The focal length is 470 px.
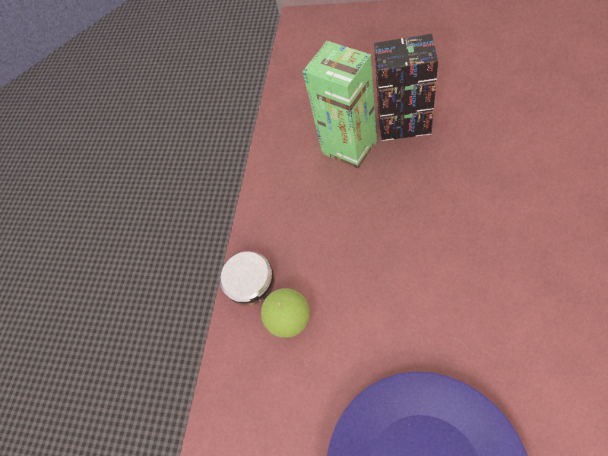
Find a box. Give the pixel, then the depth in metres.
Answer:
(343, 102), 0.701 metres

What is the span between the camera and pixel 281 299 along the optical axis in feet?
2.249

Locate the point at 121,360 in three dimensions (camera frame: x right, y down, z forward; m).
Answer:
(-0.665, 0.483, 1.724)

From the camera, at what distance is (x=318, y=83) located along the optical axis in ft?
2.284

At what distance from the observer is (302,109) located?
93.1 cm

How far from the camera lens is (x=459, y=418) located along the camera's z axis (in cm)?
62.7

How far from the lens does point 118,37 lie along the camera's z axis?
258.6cm

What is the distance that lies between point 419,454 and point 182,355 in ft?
4.041

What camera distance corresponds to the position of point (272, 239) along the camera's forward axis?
0.810m

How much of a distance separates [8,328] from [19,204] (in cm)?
59.4

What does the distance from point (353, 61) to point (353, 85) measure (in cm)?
3.7

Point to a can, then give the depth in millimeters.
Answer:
(247, 278), 745 millimeters

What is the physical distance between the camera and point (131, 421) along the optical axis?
1617mm

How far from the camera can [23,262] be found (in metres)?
2.004

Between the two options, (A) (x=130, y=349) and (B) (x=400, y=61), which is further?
(A) (x=130, y=349)

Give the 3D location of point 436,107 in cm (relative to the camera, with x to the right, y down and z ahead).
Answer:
(24.5, -22.3, 87.6)

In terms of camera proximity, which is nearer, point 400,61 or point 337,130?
point 400,61

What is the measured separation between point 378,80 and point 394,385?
45.1cm

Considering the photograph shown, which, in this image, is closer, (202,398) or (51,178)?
(202,398)
